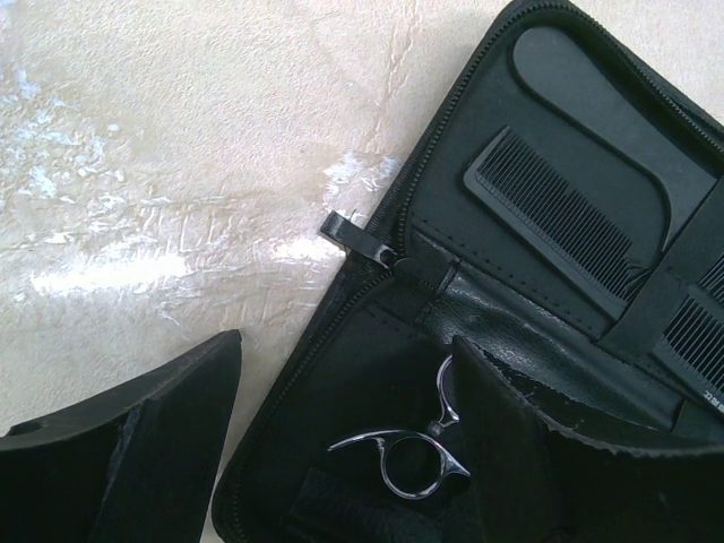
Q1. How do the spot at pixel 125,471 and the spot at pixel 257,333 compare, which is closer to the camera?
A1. The spot at pixel 125,471

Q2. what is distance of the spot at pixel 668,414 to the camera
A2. 17.7 centimeters

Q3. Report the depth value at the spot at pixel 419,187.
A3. 15.1 centimeters

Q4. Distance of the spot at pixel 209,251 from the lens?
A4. 14.9 centimeters

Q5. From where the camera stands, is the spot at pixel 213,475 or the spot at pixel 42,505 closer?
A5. The spot at pixel 42,505

